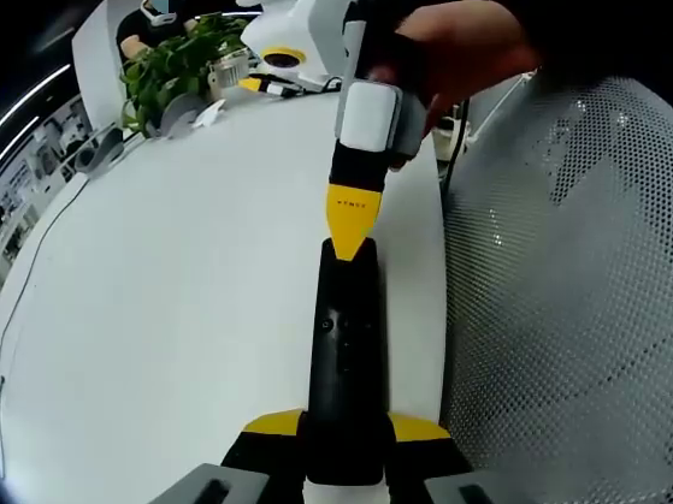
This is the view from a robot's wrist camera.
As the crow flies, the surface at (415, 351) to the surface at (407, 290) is 4.2 centimetres.
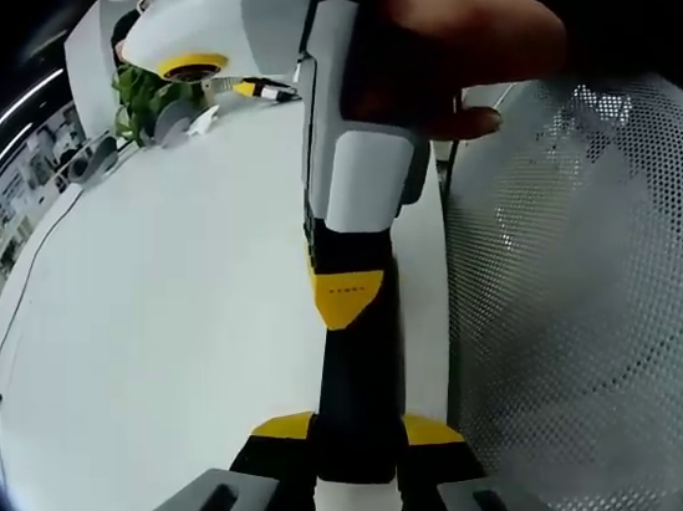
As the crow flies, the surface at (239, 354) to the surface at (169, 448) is 7.7 centimetres.
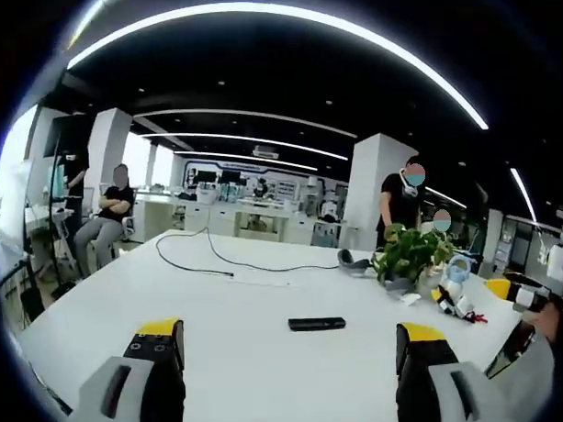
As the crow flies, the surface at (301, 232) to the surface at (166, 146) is 402.3 centimetres.
